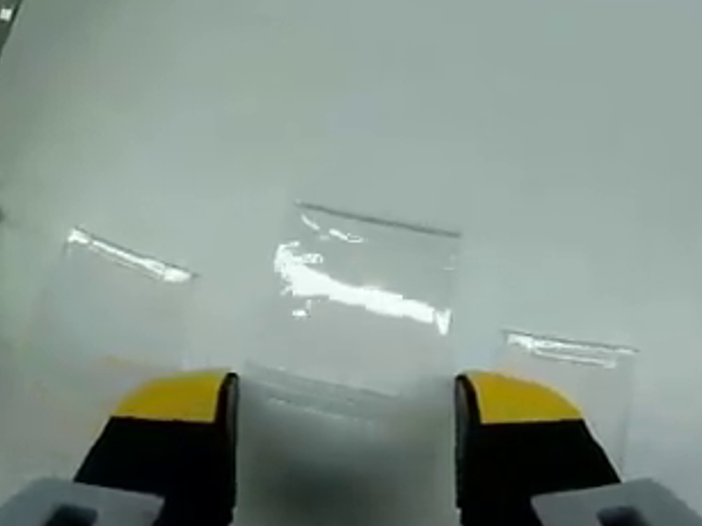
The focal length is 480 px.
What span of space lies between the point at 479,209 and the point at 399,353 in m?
0.050

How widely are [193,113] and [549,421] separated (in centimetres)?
13.9

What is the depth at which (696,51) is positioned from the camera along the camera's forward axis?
0.533 ft

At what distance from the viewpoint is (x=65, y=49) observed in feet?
0.516

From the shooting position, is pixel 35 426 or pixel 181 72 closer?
pixel 35 426

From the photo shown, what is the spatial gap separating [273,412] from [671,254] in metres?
0.137

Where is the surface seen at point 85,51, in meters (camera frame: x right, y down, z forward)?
(-0.106, -0.080, 0.157)

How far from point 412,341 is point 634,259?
0.079m

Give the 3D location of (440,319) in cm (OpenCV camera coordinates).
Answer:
(2.5, 1.7, 13.7)

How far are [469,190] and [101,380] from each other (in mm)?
127

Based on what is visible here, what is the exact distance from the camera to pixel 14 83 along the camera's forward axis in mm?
153

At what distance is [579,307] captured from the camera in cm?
13.7

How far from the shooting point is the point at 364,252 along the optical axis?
0.463ft

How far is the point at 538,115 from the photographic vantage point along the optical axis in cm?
15.3

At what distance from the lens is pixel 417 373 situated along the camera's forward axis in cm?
13.3

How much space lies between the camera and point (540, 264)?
0.461 feet

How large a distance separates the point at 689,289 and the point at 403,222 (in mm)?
105

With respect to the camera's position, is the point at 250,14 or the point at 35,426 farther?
the point at 250,14

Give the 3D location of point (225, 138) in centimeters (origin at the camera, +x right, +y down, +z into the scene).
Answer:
(-4.1, -4.0, 14.9)

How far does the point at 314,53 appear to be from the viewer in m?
0.157
